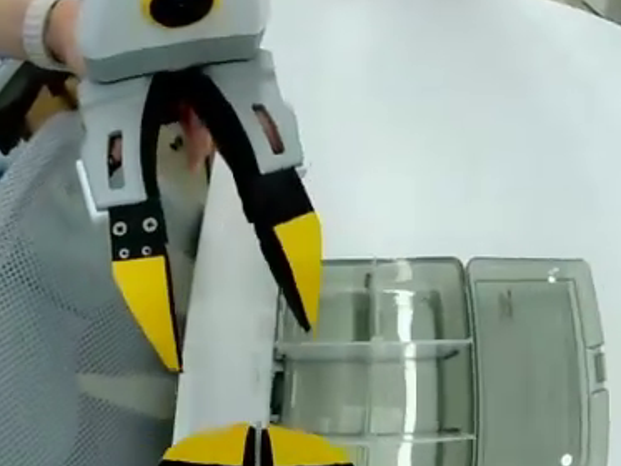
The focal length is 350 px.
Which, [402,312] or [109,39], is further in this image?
[402,312]

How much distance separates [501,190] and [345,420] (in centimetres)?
23.0

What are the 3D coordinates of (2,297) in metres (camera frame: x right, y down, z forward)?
(-0.195, 0.036, 0.159)

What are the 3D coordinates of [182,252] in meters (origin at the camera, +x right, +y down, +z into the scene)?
(-0.110, 0.016, 0.290)

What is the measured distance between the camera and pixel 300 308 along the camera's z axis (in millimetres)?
144

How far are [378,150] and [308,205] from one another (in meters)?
0.191

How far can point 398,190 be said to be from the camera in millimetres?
290

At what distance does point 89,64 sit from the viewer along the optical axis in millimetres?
105

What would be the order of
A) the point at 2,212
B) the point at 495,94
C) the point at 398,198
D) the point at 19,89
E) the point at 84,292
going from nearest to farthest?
the point at 2,212, the point at 84,292, the point at 398,198, the point at 495,94, the point at 19,89

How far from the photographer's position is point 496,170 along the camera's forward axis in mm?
291

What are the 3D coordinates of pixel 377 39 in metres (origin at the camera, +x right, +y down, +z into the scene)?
(0.097, -0.260, 0.416)

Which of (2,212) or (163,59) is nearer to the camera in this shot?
(163,59)

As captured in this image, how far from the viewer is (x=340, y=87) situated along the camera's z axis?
1.205 feet

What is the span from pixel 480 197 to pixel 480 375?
0.509 ft

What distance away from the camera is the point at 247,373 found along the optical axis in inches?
8.94

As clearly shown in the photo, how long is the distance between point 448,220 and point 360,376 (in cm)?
14.1

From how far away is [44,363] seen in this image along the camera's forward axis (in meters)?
0.182

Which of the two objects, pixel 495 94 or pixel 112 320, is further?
pixel 495 94

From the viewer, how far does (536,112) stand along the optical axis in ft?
1.075

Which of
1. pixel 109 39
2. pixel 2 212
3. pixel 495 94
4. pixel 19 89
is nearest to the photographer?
pixel 109 39

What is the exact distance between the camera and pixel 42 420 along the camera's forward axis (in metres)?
0.169

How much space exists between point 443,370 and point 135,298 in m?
0.195

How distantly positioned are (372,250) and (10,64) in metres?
1.614
